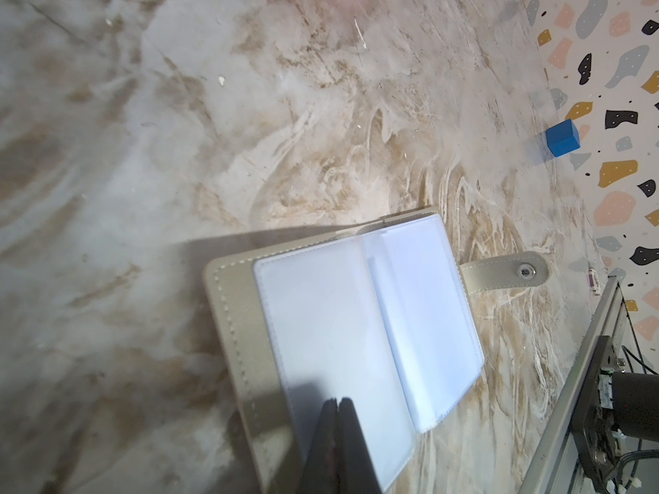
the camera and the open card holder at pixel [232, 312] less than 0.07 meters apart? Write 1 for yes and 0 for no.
0
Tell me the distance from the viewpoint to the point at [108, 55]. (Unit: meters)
Estimated at 0.097 meters.
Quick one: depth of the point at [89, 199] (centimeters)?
It's about 8.5 centimeters away.
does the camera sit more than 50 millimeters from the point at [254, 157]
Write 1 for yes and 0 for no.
1
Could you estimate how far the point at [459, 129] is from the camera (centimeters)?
23.8 centimeters from the camera.
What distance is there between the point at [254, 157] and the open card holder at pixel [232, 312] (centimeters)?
6.3 centimeters or so.
